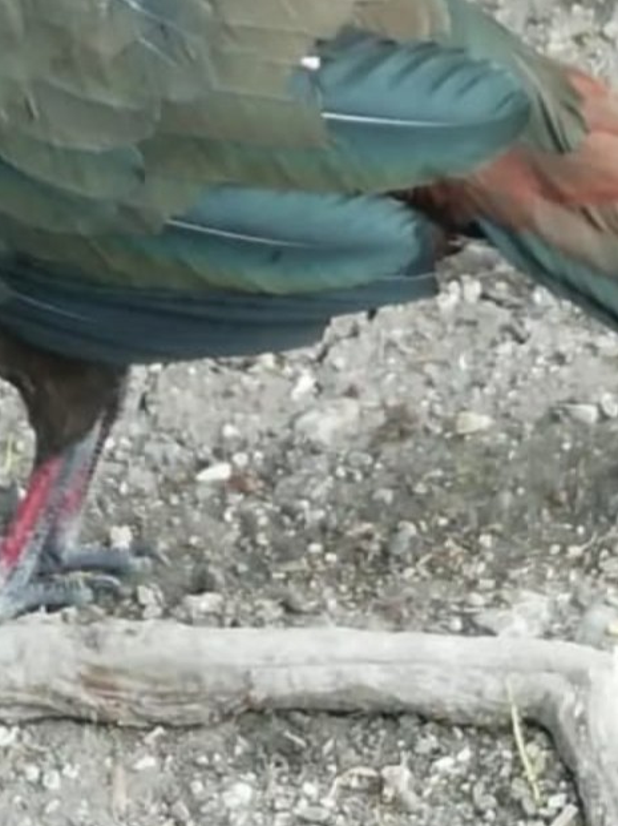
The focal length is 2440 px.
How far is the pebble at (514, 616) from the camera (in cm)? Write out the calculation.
Edges: (477, 613), (551, 616)
Real size ~ 9.6 cm
Size in pixels = sqrt((551 - 477)**2 + (616 - 613)**2) = 74 px
Distance from the camera = focal length * real size / size in pixels = 2440 * 9.6 / 74 = 316.5 cm
